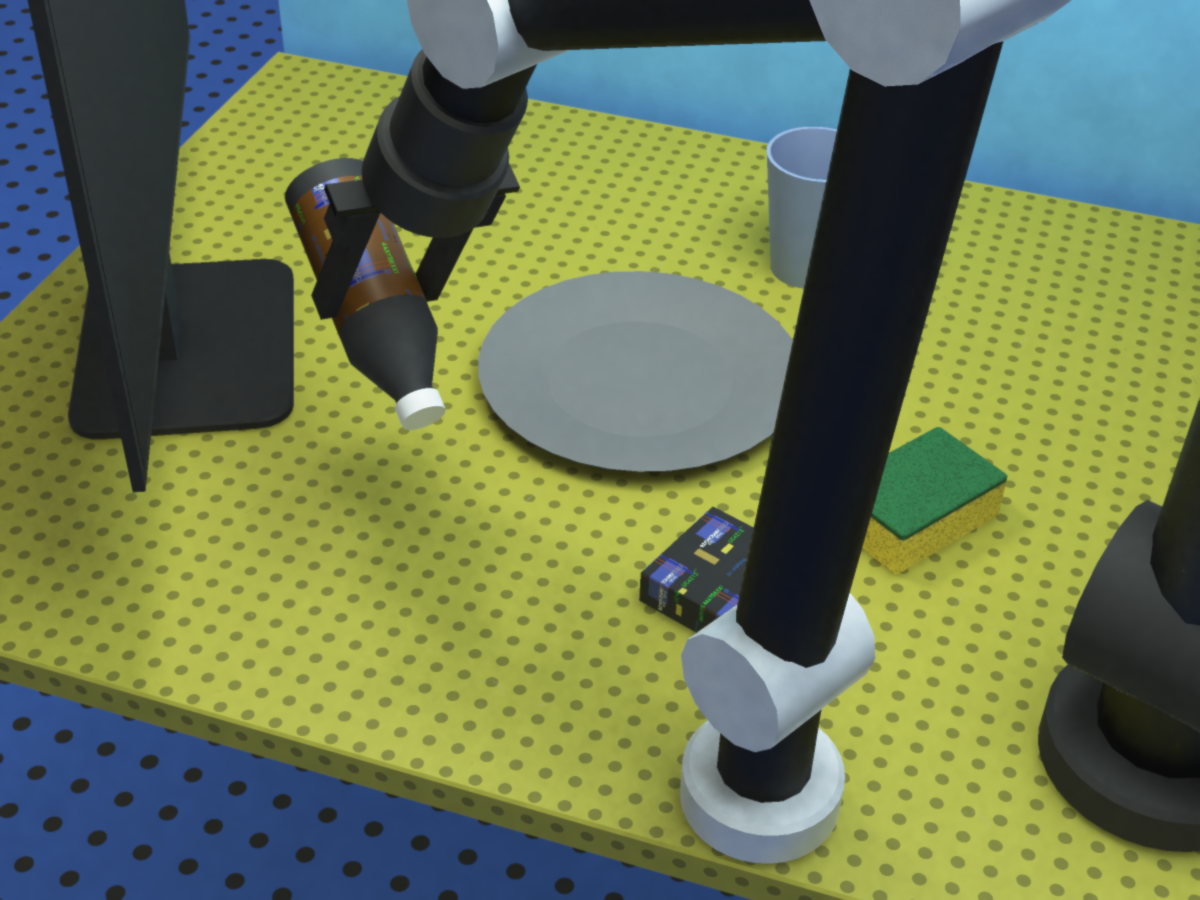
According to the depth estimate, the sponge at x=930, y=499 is 119 cm from the camera.
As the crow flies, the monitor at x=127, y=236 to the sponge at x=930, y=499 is 57 cm.
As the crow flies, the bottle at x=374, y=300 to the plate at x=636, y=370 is 32 cm.
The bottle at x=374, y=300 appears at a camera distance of 109 cm.
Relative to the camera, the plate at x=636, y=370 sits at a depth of 136 cm.
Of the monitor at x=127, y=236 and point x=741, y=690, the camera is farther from the monitor at x=127, y=236.
